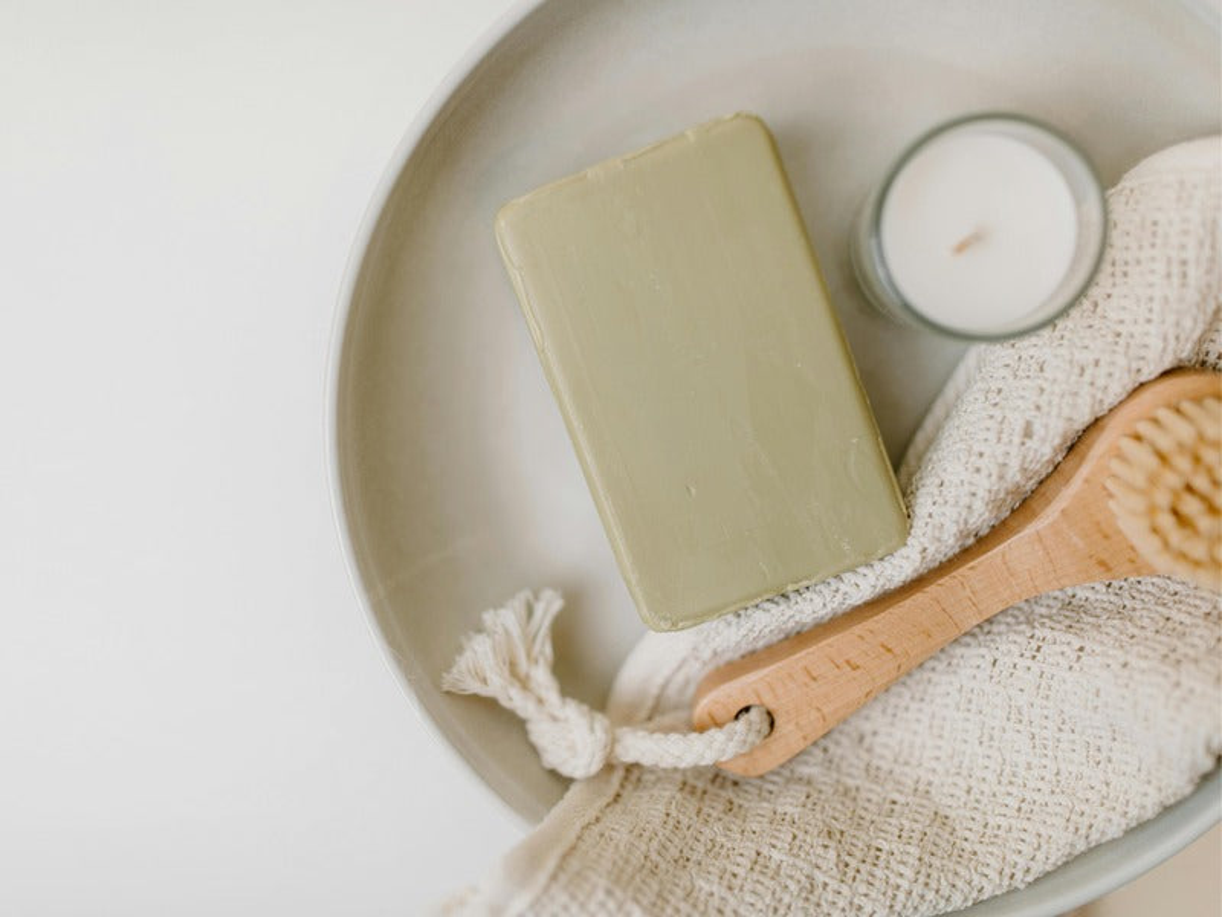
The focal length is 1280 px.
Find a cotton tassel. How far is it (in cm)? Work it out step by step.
Position in the image: (567, 719)
Endpoints: (463, 645), (735, 755)
Size in the image = √((735 - 463)² + (755 - 645)²) = 293 px
Real size ≈ 6.7 cm
Depth = focal length · real size / size in the image = 1280 · 6.7 / 293 = 29.3 cm
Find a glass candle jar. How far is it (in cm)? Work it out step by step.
Position in the image: (982, 228)
Endpoints: (857, 277), (1099, 185)
Size in the image = √((1099 - 857)² + (277 - 185)²) = 259 px
Real size ≈ 5.4 cm
Depth = focal length · real size / size in the image = 1280 · 5.4 / 259 = 26.7 cm
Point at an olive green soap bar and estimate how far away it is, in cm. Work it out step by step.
Position in the image: (703, 372)
Endpoints: (625, 156), (781, 587)
Size in the image = √((781 - 625)² + (587 - 156)²) = 458 px
Real size ≈ 9.6 cm
Depth = focal length · real size / size in the image = 1280 · 9.6 / 458 = 26.8 cm
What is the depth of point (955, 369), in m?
0.293
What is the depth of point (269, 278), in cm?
31.7
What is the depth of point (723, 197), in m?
0.263
